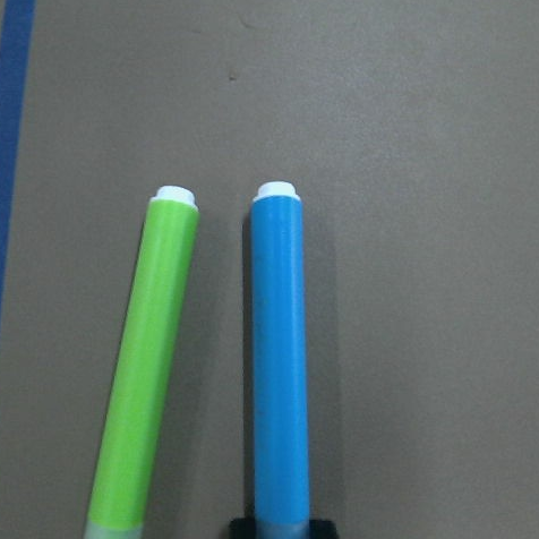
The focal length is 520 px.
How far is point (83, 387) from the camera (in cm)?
15.7
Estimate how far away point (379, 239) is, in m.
0.168
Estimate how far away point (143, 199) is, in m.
0.168
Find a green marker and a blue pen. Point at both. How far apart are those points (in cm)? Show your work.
Green marker: pixel (117, 510), depth ≈ 13.7 cm
Blue pen: pixel (277, 279), depth ≈ 14.8 cm
Offset in the image plane ≈ 7.4 cm
Depth offset = 14.8 − 13.7 = 1.1 cm
Distance = √(offset in the image plane² + depth offset²) = √(7.4² + 1.1²) = 7.5 cm
